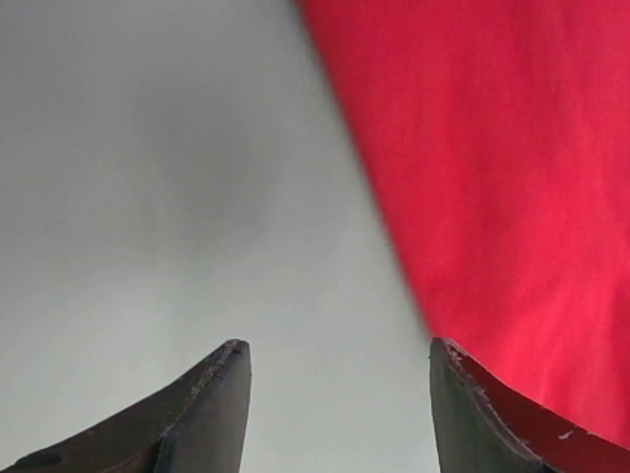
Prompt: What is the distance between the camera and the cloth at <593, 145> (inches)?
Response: Approx. 9.2 in.

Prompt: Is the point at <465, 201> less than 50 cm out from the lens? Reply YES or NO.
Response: YES.

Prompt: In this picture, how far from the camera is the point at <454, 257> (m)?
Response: Approx. 0.219 m.

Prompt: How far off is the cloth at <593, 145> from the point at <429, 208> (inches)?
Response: Approx. 3.3 in.

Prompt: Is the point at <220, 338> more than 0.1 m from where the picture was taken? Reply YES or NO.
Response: YES.

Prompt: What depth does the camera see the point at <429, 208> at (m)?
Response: Approx. 0.207 m.

